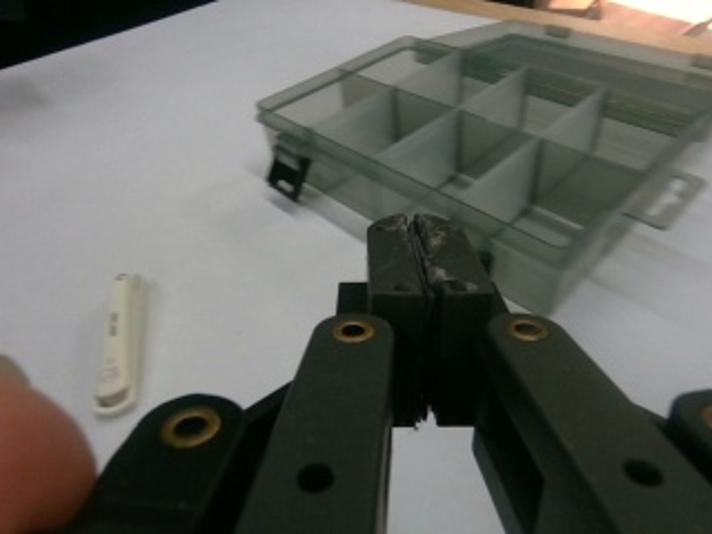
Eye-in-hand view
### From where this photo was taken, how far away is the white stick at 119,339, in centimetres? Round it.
20 cm

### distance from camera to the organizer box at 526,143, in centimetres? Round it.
22 cm

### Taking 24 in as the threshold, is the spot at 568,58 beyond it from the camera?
no

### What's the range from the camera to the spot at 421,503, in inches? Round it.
6 in

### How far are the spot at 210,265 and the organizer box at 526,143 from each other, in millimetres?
164 mm

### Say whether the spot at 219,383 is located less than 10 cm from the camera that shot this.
no

